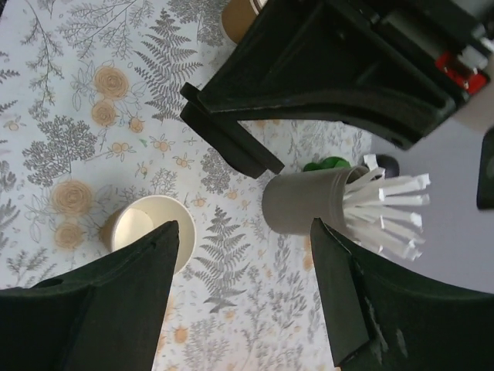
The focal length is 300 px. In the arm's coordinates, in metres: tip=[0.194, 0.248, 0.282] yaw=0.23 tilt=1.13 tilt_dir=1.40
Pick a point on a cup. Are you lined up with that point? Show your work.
Cup: pixel (134, 220)
Where the gripper would land if lowered vertically: (109, 224)
Offset right in the picture ~ 0.036 m
Offset up in the picture ~ 0.005 m
Picture right, in the arm's axes = (cos(yaw), sin(yaw)) = (cos(0.23), sin(0.23)) = (0.974, 0.228)
Picture up, in the arm's axes = (-sin(yaw), cos(yaw)) = (-0.228, 0.974)
Move = offset right * picture right + offset up * picture up = 0.036 * (0.974, 0.228) + 0.005 * (-0.228, 0.974) = (0.034, 0.013) m
New position = tip + move = (0.194, 0.248) + (0.034, 0.013) = (0.228, 0.261) m
Distance to move = sqrt(0.034**2 + 0.013**2) = 0.036 m
Lined up (within 0.02 m)? 0.036 >= 0.02, so no
